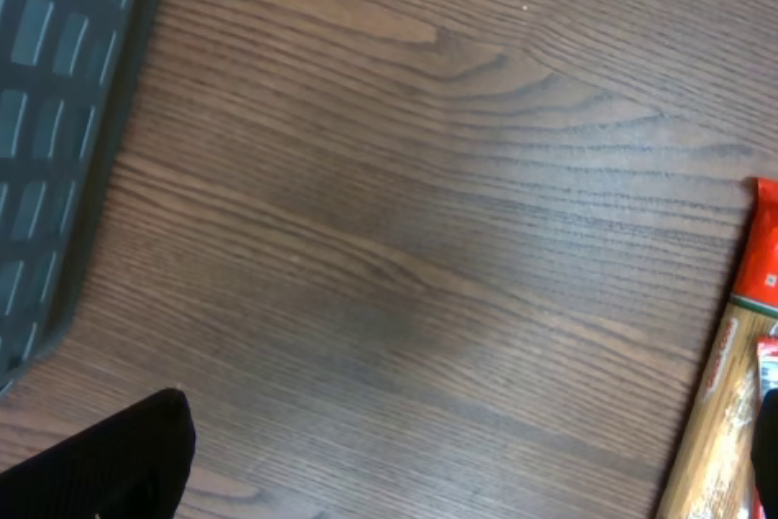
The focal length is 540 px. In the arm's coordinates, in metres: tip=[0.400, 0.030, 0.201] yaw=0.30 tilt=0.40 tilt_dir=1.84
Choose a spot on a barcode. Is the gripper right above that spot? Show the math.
Barcode: at (775, 367)
Going straight down, the gripper lands at: (457, 269)
Offset right in the picture ≈ 0.163 m
Offset up in the picture ≈ -0.043 m
Picture right, in the arm's axes = (cos(yaw), sin(yaw)) = (cos(0.30), sin(0.30)) = (0.955, 0.296)
Picture up, in the arm's axes = (-sin(yaw), cos(yaw)) = (-0.296, 0.955)
Move = offset right × picture right + offset up × picture up = 0.163 × (0.955, 0.296) + (-0.043) × (-0.296, 0.955) = (0.168, 0.007) m
New position = tip + move = (0.400, 0.030) + (0.168, 0.007) = (0.568, 0.037) m
Length of the move = √(0.168² + 0.007²) = 0.168 m
Lined up (within 0.02 m)? 0.168 ≥ 0.02, so no
